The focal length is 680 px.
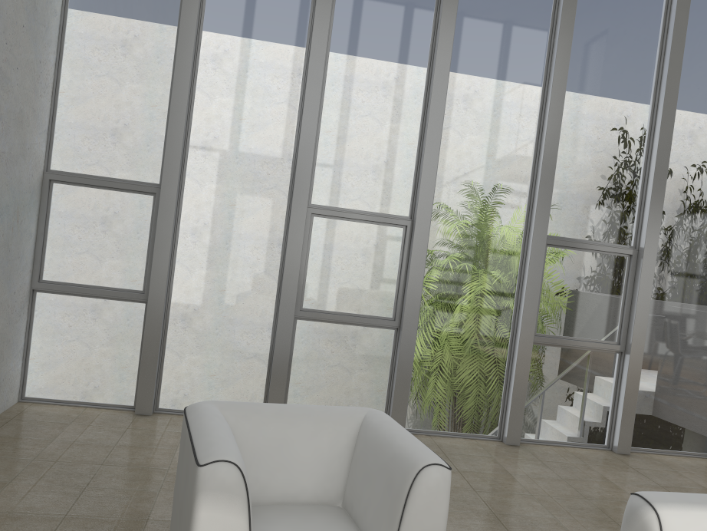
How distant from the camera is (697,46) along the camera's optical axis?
5.35 metres

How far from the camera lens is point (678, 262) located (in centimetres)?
541

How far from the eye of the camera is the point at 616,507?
405 cm

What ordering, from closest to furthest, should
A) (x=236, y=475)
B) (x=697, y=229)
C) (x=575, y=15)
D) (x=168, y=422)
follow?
(x=236, y=475) → (x=168, y=422) → (x=575, y=15) → (x=697, y=229)

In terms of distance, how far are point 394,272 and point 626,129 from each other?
216 centimetres

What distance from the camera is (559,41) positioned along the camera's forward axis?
508 cm

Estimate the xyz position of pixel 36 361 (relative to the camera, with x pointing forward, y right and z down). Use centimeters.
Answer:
(481, -222, 68)

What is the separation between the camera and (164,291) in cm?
479

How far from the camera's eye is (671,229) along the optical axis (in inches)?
212

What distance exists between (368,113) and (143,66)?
64.3 inches

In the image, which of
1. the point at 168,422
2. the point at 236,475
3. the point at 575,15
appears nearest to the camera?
the point at 236,475

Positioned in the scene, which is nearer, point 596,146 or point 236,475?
point 236,475

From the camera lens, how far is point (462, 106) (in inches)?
202

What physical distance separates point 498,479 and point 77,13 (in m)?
4.23

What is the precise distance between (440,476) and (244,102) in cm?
347

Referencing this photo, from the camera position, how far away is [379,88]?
5040 mm

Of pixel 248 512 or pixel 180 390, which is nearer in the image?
pixel 248 512

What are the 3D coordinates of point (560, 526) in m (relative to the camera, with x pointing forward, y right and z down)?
(3.65, 1.11, 1.40)

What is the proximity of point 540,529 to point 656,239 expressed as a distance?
8.82 ft

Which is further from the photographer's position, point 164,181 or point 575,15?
point 575,15

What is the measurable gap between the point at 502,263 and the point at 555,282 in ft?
1.50

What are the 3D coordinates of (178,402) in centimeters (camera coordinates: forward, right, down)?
(495, -127, 99)

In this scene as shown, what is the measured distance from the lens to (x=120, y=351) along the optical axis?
192 inches
